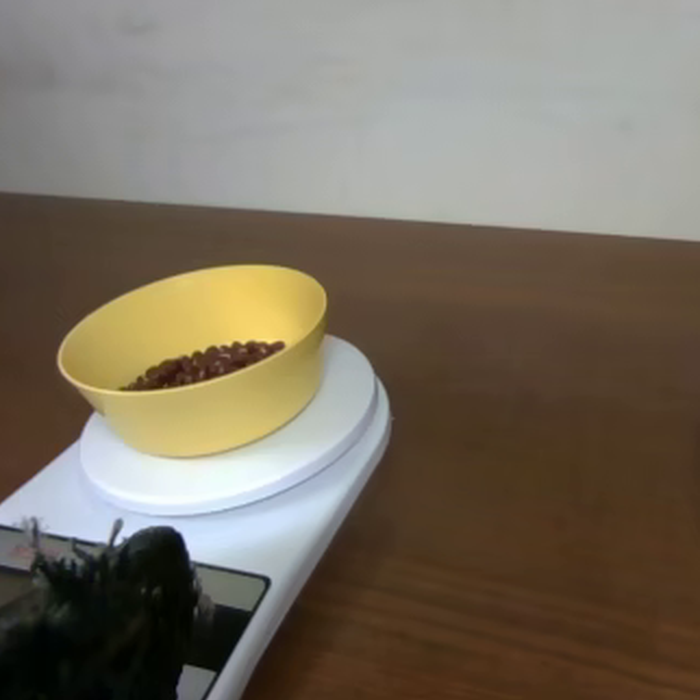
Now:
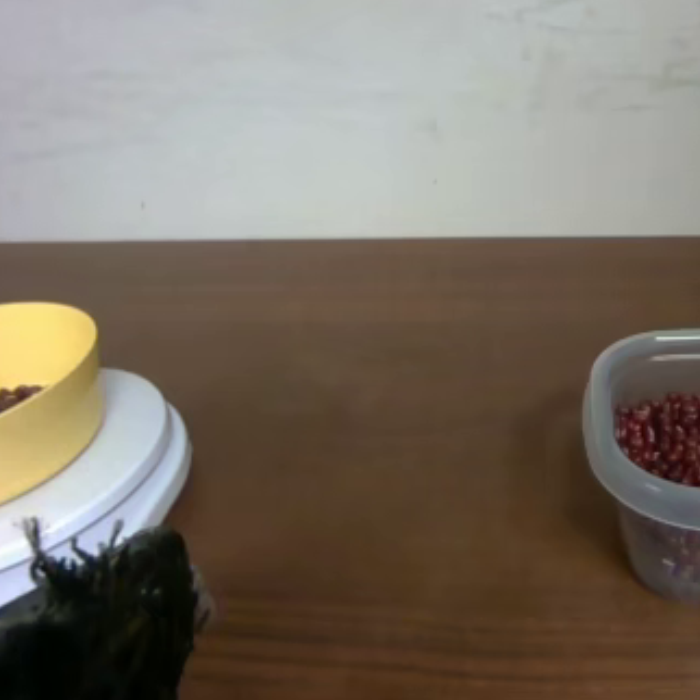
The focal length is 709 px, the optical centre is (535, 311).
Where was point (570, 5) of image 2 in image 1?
out of view
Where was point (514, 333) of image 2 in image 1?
[697, 340]
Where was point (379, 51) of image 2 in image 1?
[582, 47]
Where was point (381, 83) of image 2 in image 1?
[580, 79]
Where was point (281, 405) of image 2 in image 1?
[469, 386]
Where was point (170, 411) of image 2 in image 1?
[377, 381]
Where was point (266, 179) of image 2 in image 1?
[458, 166]
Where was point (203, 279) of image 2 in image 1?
[394, 257]
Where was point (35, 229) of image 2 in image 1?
[249, 198]
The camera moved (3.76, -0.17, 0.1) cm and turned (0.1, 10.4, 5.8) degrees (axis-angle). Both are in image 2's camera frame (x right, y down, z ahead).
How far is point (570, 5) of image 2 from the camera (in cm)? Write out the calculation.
Same point in image 1: out of view, so can't triangulate
Depth by eye ≈ 53.7 cm
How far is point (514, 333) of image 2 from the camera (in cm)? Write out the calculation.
Same point in image 1: (697, 340)
Lens distortion: small
With the camera's turn undone = (697, 340) rotated by (-0.1, -10.4, -5.8) degrees = (568, 331)
Disparity in x = 568 - 514 = 54 px
Pixels from centre = 568 - 535 = 33 px
Depth = (focal length × move right - pixels from centre × move ahead) / disparity = (709 × 3.76 - 33 × 0.1) / 54 = (2665.84 - 3.3) / 54 = 2662.54 / 54 = 49.3 cm
